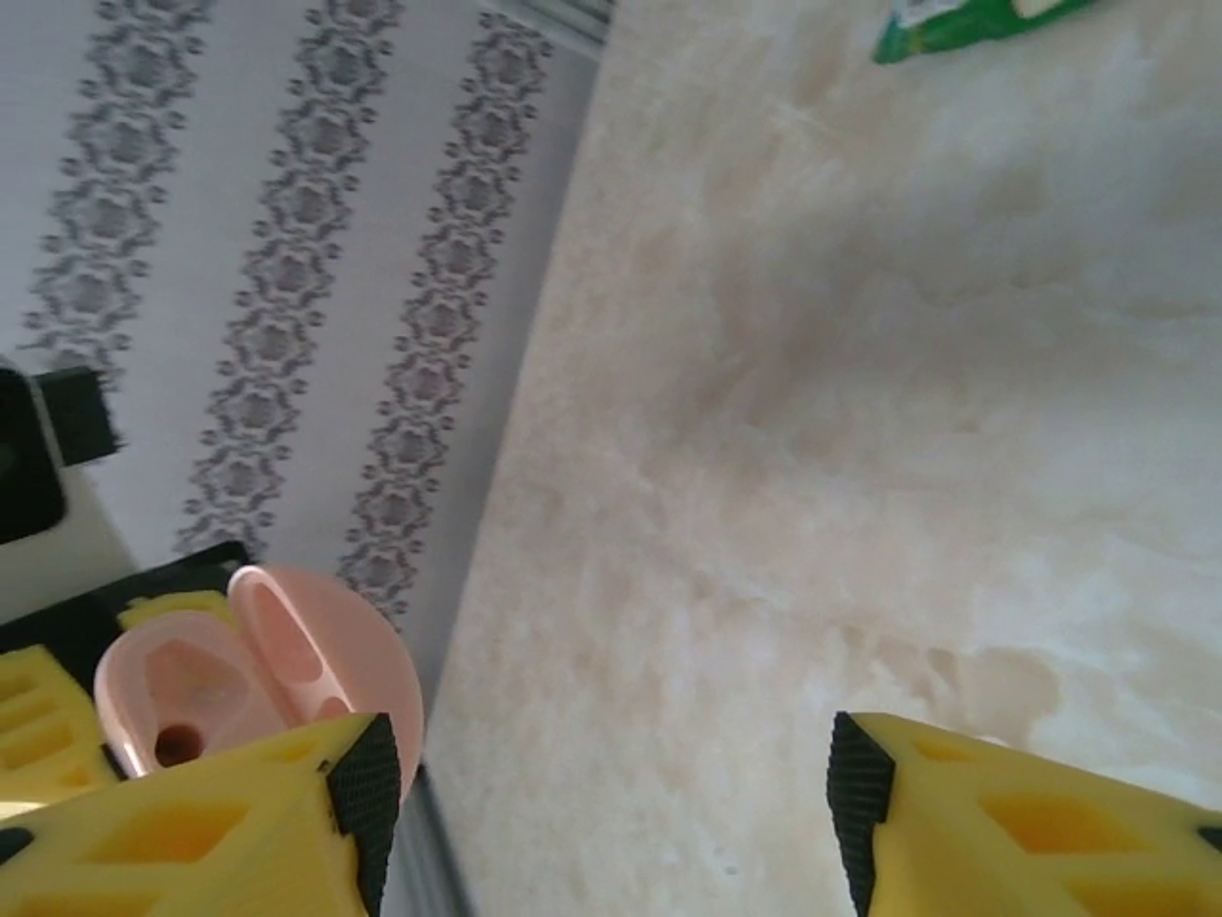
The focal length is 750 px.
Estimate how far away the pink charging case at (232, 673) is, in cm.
12.0
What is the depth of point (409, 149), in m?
0.657
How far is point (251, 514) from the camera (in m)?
0.645
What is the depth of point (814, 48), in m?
0.347
